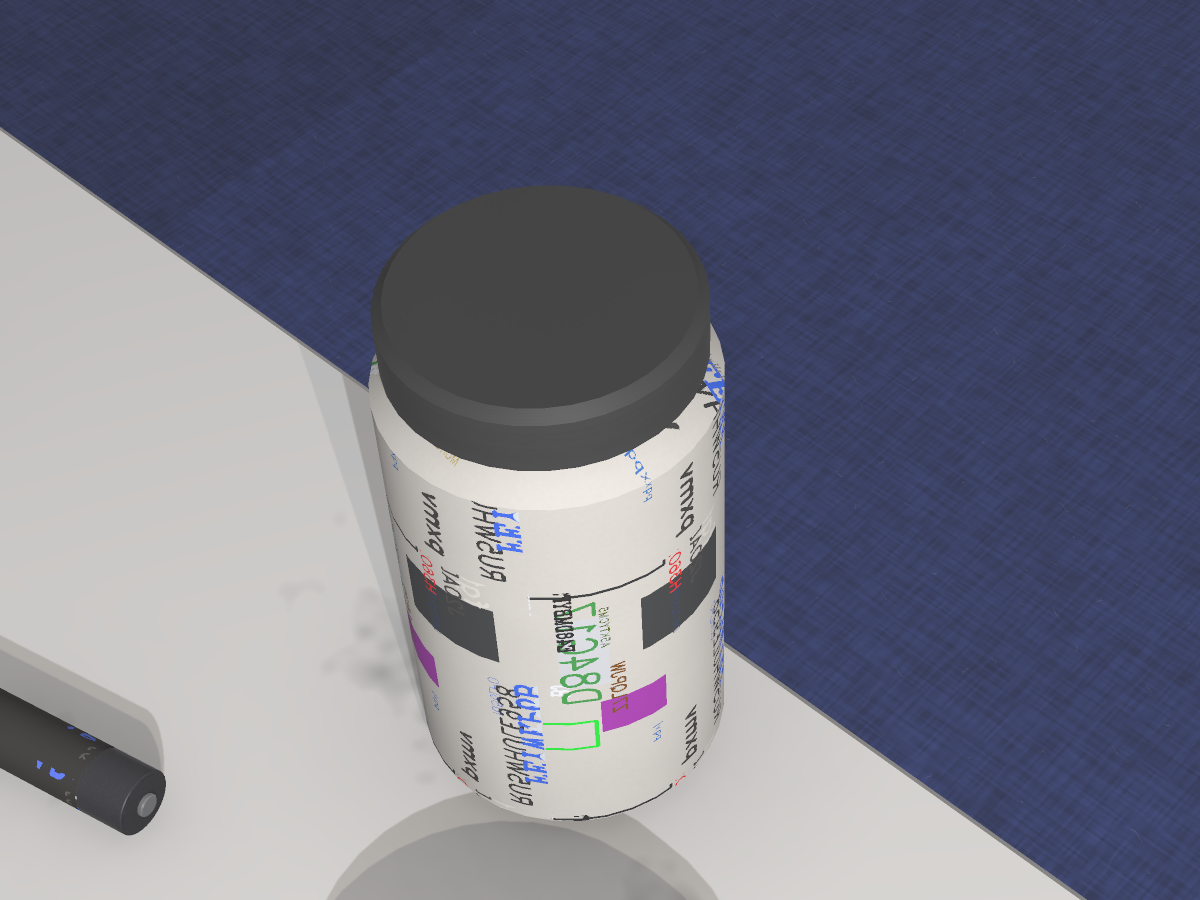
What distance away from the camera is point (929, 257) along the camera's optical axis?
1.80m

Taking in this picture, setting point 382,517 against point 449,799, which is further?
point 382,517

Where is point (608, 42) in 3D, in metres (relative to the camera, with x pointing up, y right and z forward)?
(0.377, 0.008, 2.009)

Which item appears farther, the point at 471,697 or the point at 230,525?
the point at 230,525

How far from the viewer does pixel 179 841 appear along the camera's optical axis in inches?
17.28

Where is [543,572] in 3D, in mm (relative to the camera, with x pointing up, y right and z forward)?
(-21, -10, 372)

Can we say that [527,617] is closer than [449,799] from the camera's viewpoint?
Yes

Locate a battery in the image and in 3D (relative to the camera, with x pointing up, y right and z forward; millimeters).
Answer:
(78, 767), at (-64, -104, 435)

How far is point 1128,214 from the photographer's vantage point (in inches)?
71.94

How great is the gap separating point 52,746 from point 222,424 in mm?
103

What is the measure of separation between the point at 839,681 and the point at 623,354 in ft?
3.92

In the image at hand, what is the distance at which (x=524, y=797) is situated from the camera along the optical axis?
1.402 ft

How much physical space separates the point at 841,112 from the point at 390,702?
1534mm

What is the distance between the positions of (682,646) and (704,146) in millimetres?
1535

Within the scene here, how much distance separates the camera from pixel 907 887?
42.5 centimetres

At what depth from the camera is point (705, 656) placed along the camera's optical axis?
416 millimetres

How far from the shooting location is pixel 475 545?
37.0 centimetres

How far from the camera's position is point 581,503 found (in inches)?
14.14
